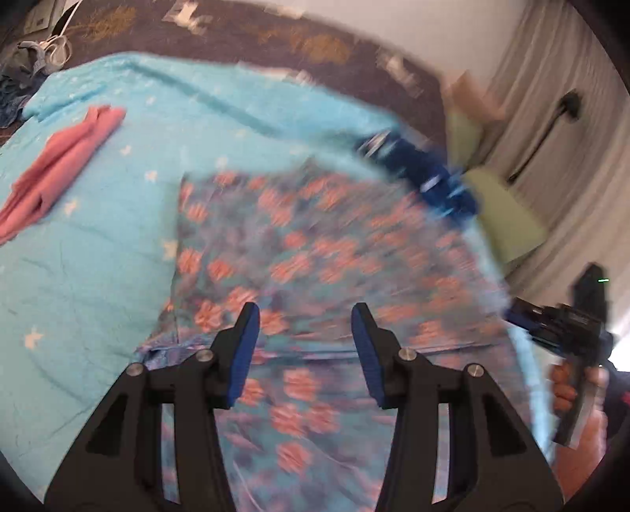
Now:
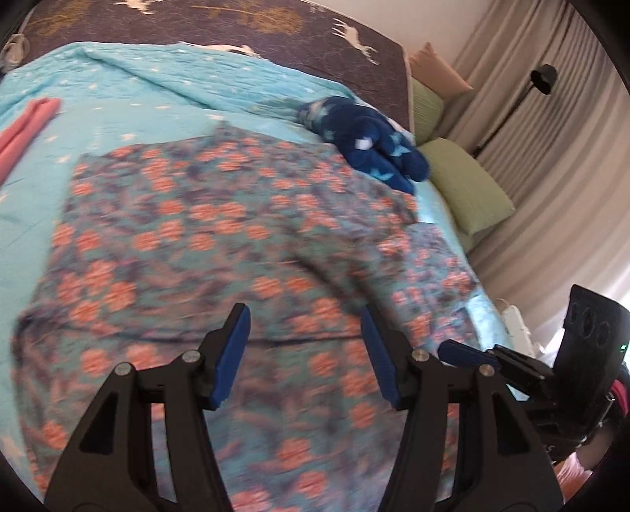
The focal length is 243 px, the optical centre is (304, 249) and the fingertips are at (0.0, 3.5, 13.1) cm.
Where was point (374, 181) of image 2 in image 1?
[438, 220]
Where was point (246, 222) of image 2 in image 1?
[358, 258]
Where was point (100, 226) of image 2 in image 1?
[229, 255]
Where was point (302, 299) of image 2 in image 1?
[411, 324]
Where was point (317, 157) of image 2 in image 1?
[392, 197]
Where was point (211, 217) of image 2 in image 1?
[330, 252]
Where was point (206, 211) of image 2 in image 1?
[324, 247]
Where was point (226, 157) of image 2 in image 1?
[323, 195]
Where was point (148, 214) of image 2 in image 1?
[275, 246]
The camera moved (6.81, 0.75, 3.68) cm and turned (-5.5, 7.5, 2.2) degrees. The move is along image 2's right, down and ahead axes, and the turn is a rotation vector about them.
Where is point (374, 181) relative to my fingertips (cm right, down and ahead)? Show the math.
In image 1: (438, 220)
Lens distortion: too large to triangulate
Estimated depth ≈ 33.9 cm
Right of the camera ≈ 10.3 cm
Down from the camera ≈ -10.0 cm
From the fingertips = (right, down, depth) - fingertips = (10.3, -10.0, 33.9) - (0.0, 3.5, 13.1) = (10.3, -13.5, 20.8) cm
Is that point where the fingertips would close? no
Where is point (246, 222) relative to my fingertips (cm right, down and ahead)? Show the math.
In image 1: (358, 258)
Lens distortion: small
Corrected for the turn = (358, 258) rotated by (5.5, -7.5, -2.2) degrees = (325, 233)
Shift in x = 325 - 246 = 79 px
Pixels from centre = 325 - 304 = 21 px
Depth = (focal length · move right - pixels from centre · move ahead) / shift = (243 · 6.81 - 21 · 3.68) / 79 = (1654.83 - 77.28) / 79 = 1577.55 / 79 = 20.0 cm
Right of the camera ≈ -4.9 cm
Down from the camera ≈ -2.3 cm
From the fingertips = (right, down, depth) - fingertips = (-4.9, -2.3, 20.0) - (0.0, 3.5, 13.1) = (-4.9, -5.8, 6.9) cm
Is that point where the fingertips would close? no
